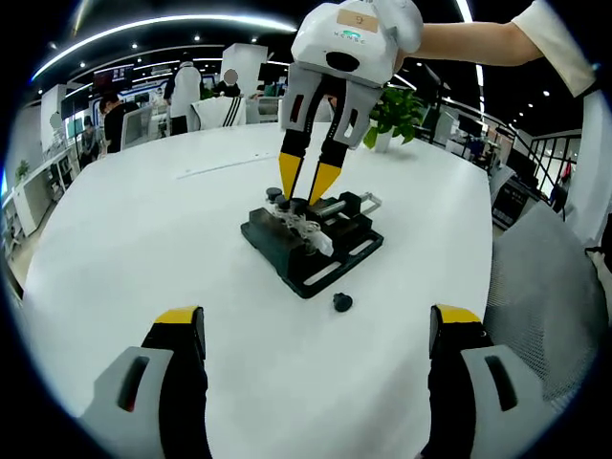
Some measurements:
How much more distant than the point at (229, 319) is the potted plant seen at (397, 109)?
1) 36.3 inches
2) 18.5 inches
2) 18.5 inches

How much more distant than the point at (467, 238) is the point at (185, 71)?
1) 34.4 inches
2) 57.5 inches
1) 34.4 inches

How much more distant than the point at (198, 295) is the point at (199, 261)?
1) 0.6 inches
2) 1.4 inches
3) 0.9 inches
2) 1.4 inches

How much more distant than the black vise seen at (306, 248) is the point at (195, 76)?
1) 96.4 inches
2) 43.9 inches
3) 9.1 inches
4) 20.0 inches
2) 43.9 inches

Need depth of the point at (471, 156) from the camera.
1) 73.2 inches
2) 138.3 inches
2) 138.3 inches

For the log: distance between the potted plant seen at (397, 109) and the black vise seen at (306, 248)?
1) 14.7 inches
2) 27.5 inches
2) 27.5 inches

